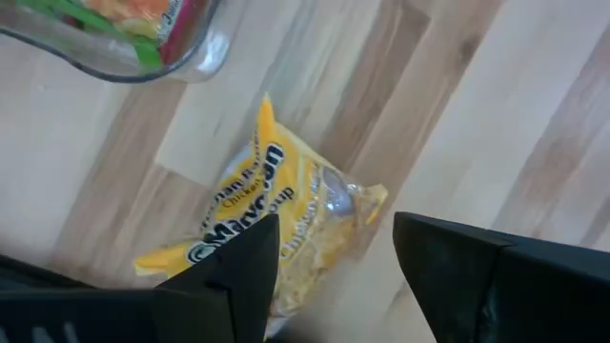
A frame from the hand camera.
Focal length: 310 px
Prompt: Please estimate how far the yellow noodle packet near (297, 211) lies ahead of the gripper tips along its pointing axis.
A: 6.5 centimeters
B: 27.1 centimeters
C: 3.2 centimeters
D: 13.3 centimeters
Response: A

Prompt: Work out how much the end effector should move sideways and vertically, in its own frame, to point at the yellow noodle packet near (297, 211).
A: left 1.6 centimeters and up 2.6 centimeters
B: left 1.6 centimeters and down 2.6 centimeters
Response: B

